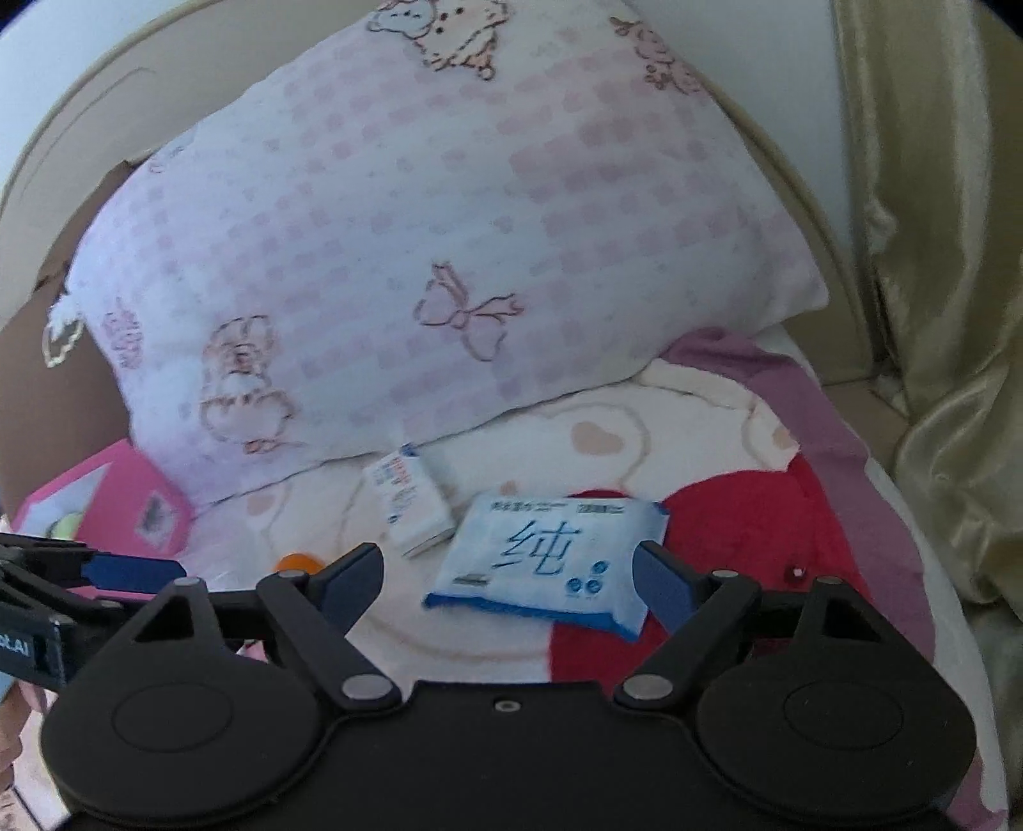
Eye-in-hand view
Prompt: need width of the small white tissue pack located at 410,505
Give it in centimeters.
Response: 4.1 centimeters

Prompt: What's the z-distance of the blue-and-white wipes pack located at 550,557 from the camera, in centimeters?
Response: 24.2 centimeters

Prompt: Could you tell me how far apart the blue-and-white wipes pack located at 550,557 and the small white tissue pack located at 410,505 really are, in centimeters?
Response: 10.3 centimeters

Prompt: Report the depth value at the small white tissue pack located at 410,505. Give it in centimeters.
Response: 29.9 centimeters

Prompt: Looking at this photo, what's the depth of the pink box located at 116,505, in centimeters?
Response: 30.0 centimeters

